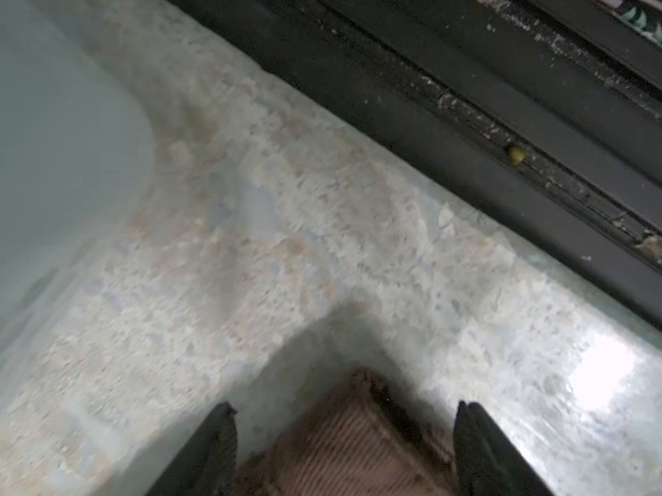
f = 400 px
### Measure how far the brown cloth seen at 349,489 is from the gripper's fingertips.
2.1 centimeters.

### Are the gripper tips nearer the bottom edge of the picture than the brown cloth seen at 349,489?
No.

